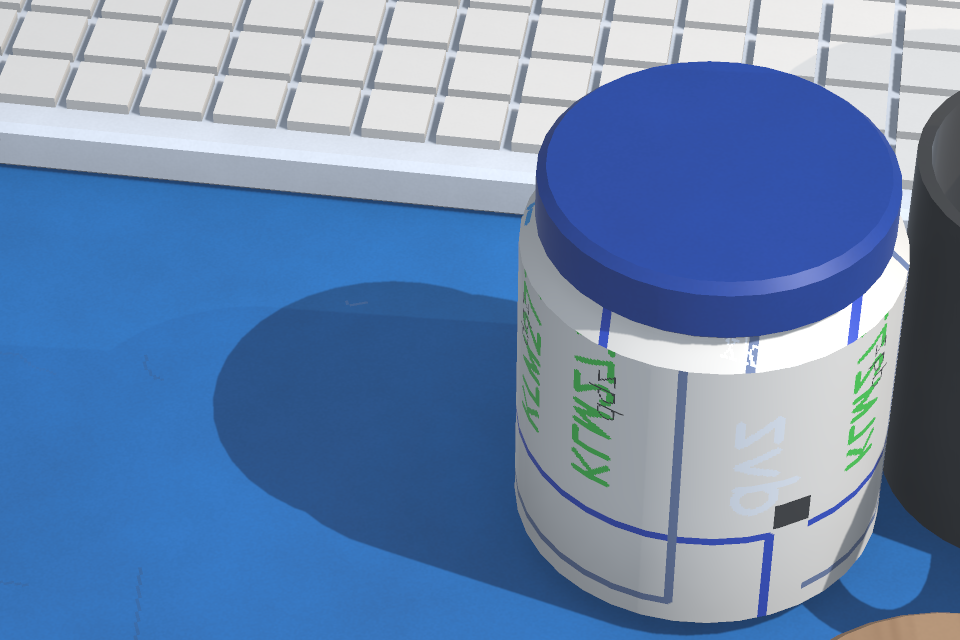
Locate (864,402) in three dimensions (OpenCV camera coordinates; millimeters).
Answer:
(80, 17, 638)

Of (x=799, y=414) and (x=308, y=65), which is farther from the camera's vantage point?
(x=308, y=65)

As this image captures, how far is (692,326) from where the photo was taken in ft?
2.000

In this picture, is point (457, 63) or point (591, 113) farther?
point (457, 63)

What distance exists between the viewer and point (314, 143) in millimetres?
771

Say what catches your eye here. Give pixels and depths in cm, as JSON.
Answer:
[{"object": "jar", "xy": [707, 340], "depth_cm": 61.4}]

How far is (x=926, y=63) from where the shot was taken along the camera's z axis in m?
0.791

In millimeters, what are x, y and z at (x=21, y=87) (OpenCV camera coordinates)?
(-117, -59, 782)

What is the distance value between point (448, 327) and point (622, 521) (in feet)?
0.355

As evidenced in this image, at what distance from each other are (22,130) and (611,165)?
20.5cm

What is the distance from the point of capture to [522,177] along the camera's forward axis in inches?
30.03

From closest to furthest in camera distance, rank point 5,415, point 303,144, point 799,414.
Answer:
1. point 799,414
2. point 5,415
3. point 303,144

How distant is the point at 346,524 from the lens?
69.2 centimetres

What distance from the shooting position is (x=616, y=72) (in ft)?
2.585

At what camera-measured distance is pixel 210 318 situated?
29.26 inches

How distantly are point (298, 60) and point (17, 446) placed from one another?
142mm

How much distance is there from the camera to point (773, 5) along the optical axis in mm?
810

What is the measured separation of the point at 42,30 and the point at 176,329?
0.106m
